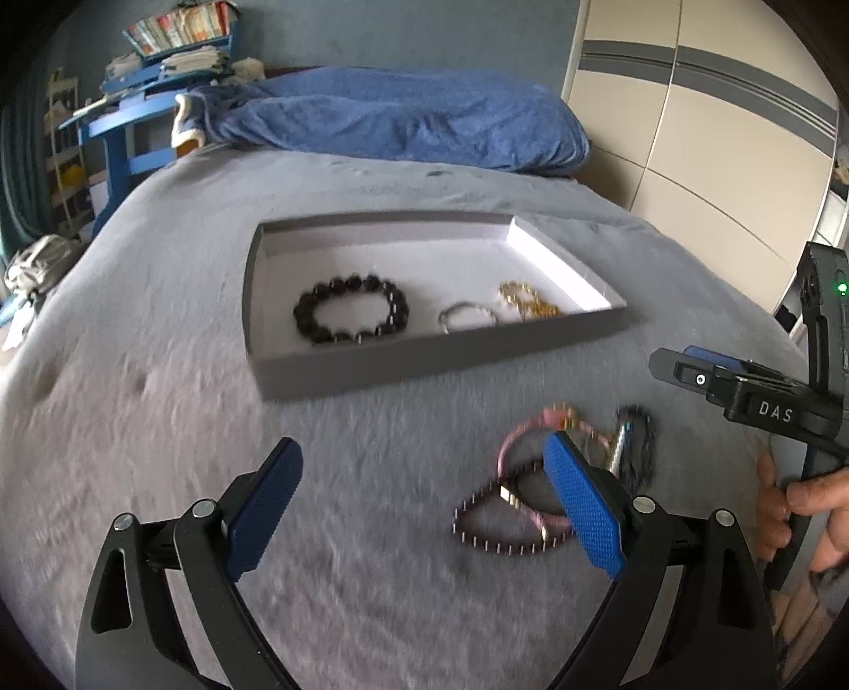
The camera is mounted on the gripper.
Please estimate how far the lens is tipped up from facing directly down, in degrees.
49
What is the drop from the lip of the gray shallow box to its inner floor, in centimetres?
3.3
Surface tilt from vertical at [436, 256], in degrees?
88
